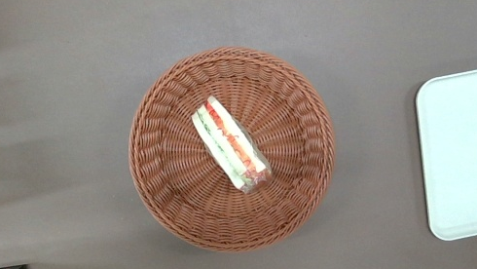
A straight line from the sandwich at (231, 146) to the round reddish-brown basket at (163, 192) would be 15 cm long.
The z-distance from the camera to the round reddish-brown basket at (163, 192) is 57 cm.
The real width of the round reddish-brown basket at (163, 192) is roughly 29 cm.
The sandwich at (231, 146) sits 50 cm from the camera.
